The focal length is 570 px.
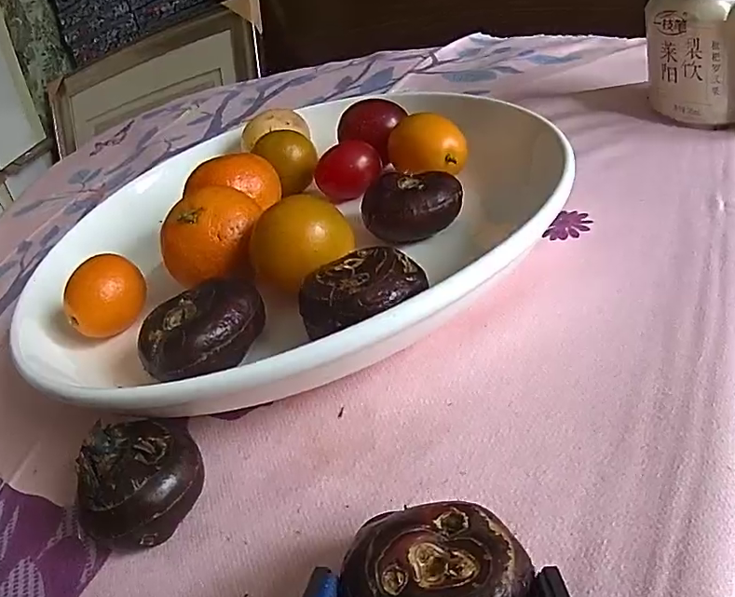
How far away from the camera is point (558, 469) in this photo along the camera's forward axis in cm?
14.1

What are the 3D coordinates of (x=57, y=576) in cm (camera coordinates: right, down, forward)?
(-10.7, 8.3, 15.5)

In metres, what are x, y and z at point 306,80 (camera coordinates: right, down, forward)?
(-0.063, -0.218, 0.540)

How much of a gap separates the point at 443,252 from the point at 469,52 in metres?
0.363

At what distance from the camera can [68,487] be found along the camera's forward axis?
185 mm

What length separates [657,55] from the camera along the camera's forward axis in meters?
0.306

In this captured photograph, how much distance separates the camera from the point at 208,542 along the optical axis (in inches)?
5.94

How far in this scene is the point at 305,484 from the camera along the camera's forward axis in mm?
160

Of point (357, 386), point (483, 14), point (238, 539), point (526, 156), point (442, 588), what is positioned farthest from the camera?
point (483, 14)

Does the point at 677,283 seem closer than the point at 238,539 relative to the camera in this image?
No

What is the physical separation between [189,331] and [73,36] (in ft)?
5.391

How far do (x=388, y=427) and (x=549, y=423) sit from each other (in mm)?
48

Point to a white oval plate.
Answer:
[526,178]

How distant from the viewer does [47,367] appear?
189 mm

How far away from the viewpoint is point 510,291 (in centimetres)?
20.8

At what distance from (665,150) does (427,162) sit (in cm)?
13.7

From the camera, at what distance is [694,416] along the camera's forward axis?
141mm

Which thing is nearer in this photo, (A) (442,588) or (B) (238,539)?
(A) (442,588)
